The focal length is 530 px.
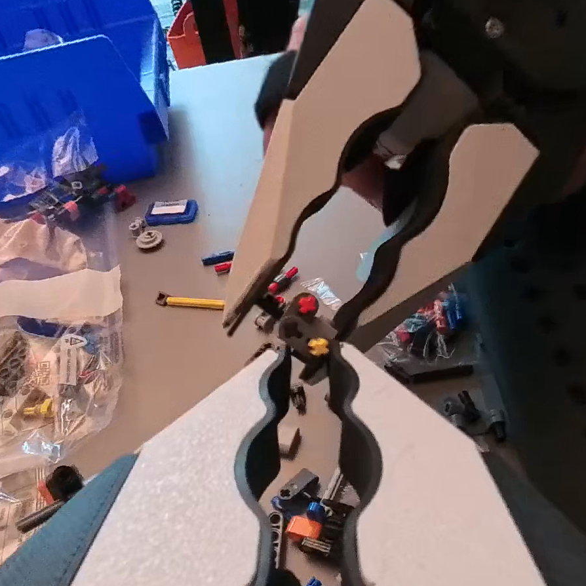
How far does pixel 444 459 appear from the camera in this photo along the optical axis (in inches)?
3.45

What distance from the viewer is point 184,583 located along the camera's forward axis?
0.065m

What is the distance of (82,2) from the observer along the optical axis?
22.08 inches

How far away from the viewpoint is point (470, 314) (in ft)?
0.963

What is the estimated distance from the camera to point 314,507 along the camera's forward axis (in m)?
0.206

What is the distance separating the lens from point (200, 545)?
7.1cm
